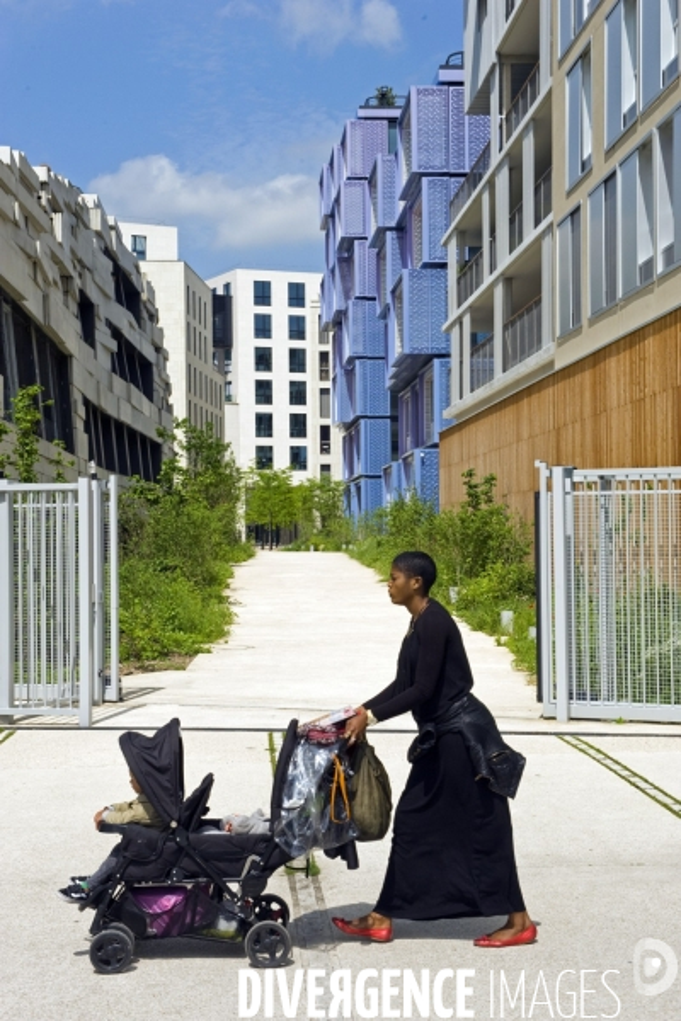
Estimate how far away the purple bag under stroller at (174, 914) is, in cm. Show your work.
Edges: (139, 912), (216, 908)
Physical size ≈ 31.5 cm
Size in pixels = sqrt((216 - 139)^2 + (912 - 908)^2) = 77 px
Focal length ≈ 1350 px
Distance from the camera = focal length * physical size / size in pixels = 1350 * 31.5 / 77 = 552.3 cm
